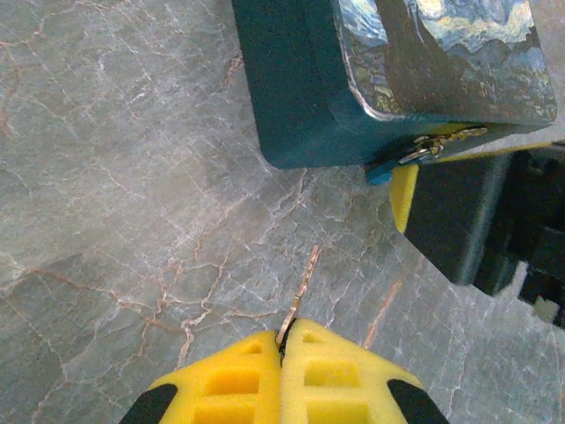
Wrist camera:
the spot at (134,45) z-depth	0.161 metres
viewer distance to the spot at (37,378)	0.121 metres
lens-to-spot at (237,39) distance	0.191 metres
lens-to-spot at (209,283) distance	0.159 metres
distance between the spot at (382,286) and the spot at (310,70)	0.136 metres
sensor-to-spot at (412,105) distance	0.130 metres
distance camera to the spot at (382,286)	0.213 metres
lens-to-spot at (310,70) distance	0.138 metres
